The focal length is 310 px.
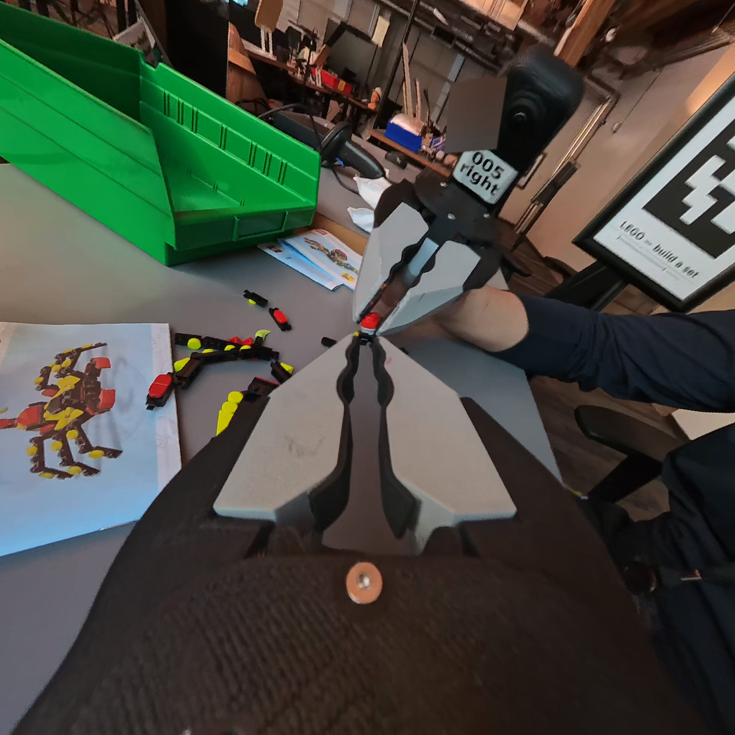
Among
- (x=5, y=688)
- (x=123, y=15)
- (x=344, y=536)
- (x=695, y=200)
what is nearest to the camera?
(x=5, y=688)

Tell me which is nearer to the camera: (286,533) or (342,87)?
(286,533)

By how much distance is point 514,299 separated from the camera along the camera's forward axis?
380 mm

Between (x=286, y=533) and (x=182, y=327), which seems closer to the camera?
(x=286, y=533)

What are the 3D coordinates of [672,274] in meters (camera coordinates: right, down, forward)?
(0.544, -0.166, 0.550)

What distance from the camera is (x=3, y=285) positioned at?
0.194 m

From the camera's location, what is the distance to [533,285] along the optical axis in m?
3.630

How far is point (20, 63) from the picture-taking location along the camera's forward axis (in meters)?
0.213

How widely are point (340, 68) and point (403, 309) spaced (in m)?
6.487

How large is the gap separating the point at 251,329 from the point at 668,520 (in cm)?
49.6

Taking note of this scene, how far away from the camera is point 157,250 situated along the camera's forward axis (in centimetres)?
26.0

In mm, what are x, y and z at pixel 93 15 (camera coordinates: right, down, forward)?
(-3302, -4238, 3713)

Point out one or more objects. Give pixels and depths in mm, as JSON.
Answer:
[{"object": "green bin", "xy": [159, 159], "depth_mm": 207}, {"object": "grey worktop", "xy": [99, 278], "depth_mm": 229}, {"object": "picture booklet", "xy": [79, 429], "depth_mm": 150}]

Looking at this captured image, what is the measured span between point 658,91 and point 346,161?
574.2 cm

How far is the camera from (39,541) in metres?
0.117

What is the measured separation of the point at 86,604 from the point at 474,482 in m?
0.148

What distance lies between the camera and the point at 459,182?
0.233 m

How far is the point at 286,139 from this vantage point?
36.6 centimetres
